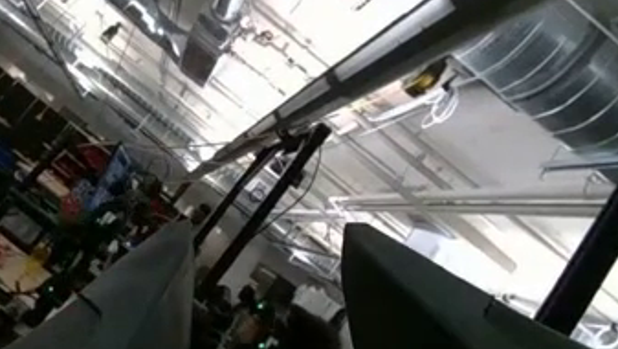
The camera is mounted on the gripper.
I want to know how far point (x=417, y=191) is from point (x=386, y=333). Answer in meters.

5.301 m.

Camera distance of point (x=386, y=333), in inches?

3.5 in.

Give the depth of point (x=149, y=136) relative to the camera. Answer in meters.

5.655 m.

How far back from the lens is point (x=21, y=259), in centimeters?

217.5 cm.

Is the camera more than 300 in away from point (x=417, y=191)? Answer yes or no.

No.

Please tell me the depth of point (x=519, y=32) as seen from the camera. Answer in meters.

2.460 m.

